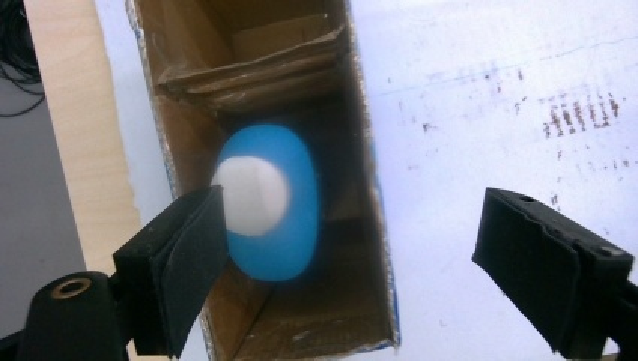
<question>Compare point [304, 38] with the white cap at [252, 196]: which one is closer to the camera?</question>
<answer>white cap at [252, 196]</answer>
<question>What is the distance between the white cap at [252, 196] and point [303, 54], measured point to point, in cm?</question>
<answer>8.5</answer>
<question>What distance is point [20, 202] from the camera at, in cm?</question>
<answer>105.3</answer>
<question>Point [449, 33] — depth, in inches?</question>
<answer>12.4</answer>
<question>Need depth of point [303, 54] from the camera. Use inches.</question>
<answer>6.7</answer>
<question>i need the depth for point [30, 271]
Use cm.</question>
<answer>105.7</answer>
